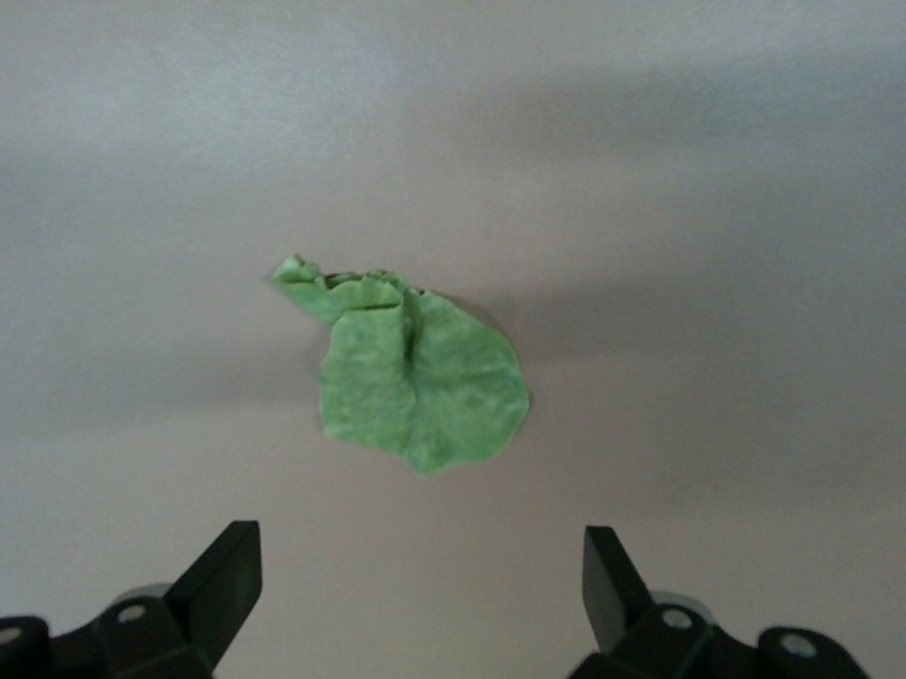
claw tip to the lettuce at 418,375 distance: 137 millimeters
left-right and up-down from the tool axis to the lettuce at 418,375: left 11 millimeters, up 35 millimeters
